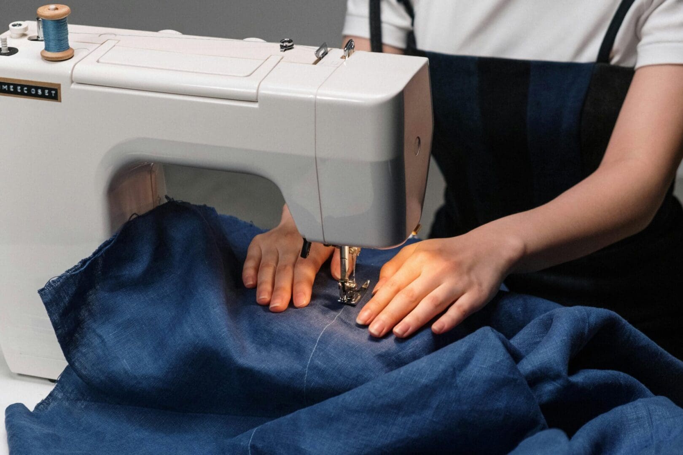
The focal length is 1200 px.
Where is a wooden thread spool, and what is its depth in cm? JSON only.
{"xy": [57, 22], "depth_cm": 105.8}
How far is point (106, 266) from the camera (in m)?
1.086
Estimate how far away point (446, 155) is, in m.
1.518
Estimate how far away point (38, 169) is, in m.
1.091
